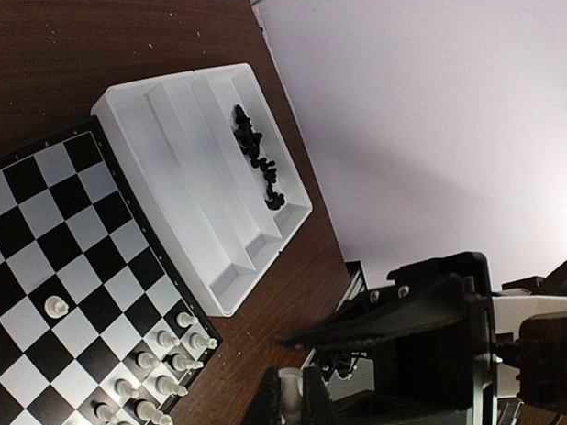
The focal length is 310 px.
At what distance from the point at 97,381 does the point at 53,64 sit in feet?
0.998

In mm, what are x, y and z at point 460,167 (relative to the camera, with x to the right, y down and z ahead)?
(367, -97, 568)

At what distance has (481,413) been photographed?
0.098m

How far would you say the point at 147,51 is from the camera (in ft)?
1.107

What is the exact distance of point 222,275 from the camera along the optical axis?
1.232ft

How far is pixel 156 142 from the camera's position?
1.080 ft

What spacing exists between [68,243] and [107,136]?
111 millimetres

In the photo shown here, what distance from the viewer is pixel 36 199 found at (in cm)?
19.7

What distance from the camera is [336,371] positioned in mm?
561

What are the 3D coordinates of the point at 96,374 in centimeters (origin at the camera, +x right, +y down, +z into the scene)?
(-16.0, 13.6, 20.5)

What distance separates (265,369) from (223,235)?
0.204 metres

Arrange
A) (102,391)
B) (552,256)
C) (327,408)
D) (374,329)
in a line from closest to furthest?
1. (327,408)
2. (374,329)
3. (102,391)
4. (552,256)

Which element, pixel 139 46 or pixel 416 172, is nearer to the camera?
pixel 139 46

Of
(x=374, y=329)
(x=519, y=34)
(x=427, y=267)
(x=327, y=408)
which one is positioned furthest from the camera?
(x=519, y=34)

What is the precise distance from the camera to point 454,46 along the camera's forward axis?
490 mm

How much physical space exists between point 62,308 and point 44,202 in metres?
0.087

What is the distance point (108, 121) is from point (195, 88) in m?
0.161

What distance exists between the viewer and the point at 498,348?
0.362 ft

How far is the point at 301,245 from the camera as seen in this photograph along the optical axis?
556 mm

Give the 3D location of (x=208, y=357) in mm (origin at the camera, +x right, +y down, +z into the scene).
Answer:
(-84, 162, 313)

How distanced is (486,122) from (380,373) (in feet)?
1.880

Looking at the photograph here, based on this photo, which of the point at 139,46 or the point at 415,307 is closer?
the point at 415,307
